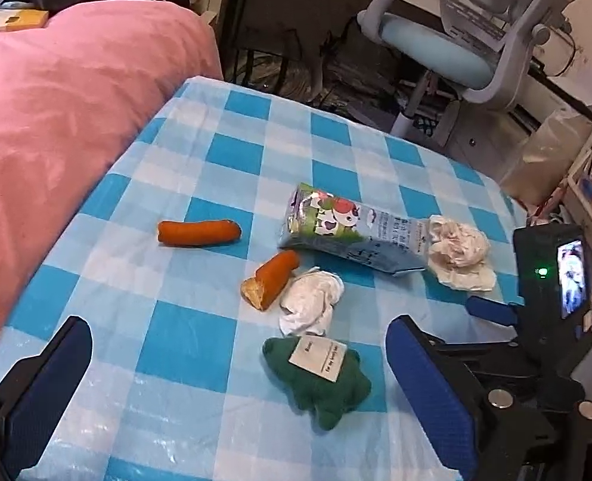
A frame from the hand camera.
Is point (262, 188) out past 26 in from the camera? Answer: Nope
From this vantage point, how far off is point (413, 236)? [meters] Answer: 0.290 m
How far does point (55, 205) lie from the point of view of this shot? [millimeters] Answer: 239 mm
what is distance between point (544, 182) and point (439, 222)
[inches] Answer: 30.1 in
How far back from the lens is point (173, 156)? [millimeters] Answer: 335 mm
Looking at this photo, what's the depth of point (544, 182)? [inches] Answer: 33.9 in
